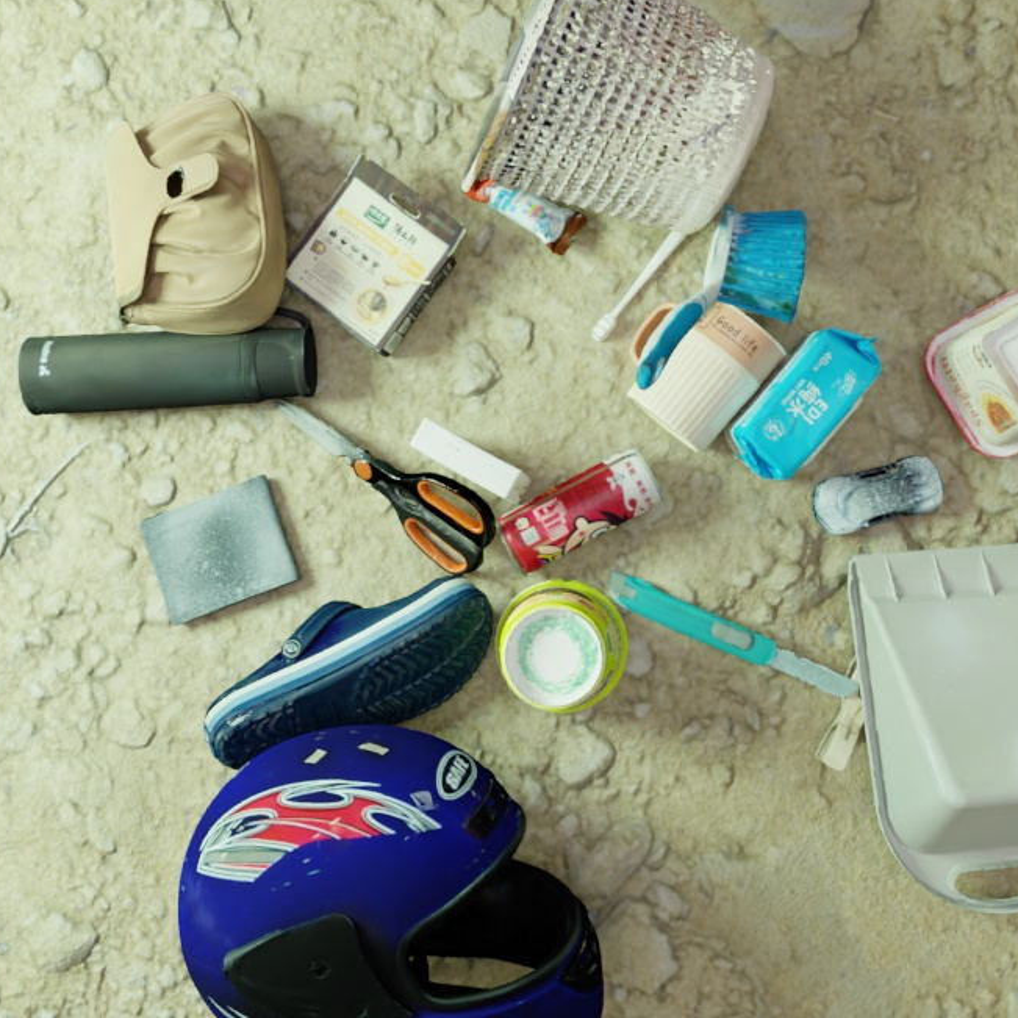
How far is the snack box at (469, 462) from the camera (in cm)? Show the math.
Opposite edges: (416, 430), (524, 492)
Real span across the line of sight ≈ 9.9 cm
Apparent span = √((524 - 416)² + (492 - 430)²) = 125 px
Focal length ≈ 1430 px
Depth = focal length × real span / apparent span = 1430 × 9.9 / 125 = 113.3 cm
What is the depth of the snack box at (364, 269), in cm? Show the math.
Opposite edges: (416, 192), (329, 314)
Real span across the line of sight ≈ 12.6 cm
Apparent span = √((416 - 329)² + (314 - 192)²) = 150 px
Depth = focal length × real span / apparent span = 1430 × 12.6 / 150 = 120.1 cm
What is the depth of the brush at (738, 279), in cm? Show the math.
Opposite edges: (749, 212), (645, 389)
Real span across the line of sight ≈ 15.3 cm
Apparent span = √((749 - 645)² + (389 - 212)²) = 205 px
Depth = focal length × real span / apparent span = 1430 × 15.3 / 205 = 106.7 cm
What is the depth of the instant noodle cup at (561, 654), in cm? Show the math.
Opposite edges: (561, 580), (561, 713)
Real span across the line of sight ≈ 10.6 cm
Apparent span = 713 - 580 = 133 px
Depth = focal length × real span / apparent span = 1430 × 10.6 / 133 = 114.0 cm
